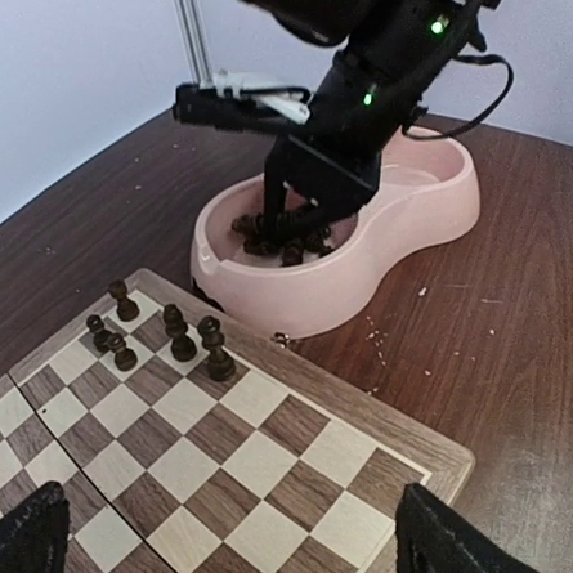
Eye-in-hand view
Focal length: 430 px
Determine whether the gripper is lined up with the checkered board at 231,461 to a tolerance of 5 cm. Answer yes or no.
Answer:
No
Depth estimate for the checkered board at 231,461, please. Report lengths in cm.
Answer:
22.4
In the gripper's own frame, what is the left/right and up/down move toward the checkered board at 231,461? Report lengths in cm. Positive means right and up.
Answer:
[-0.1, -9.2]
